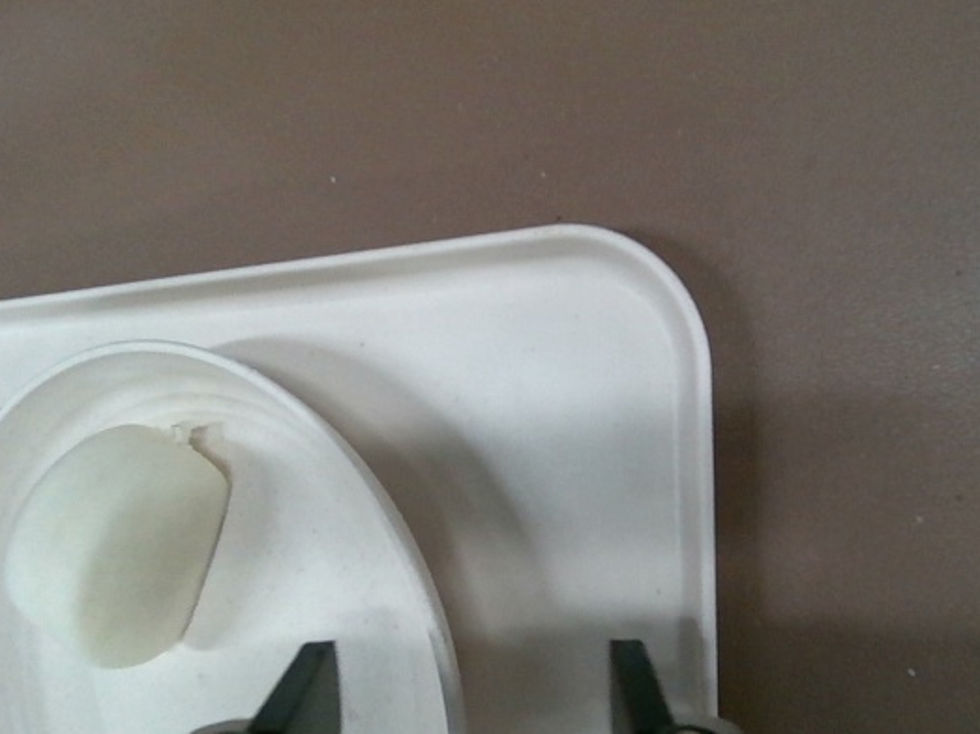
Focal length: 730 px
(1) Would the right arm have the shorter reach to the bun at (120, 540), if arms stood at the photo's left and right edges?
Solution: no
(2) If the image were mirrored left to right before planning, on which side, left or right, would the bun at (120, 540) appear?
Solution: right
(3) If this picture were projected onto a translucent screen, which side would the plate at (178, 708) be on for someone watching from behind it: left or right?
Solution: right
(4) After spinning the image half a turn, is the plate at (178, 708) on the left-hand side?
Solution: no
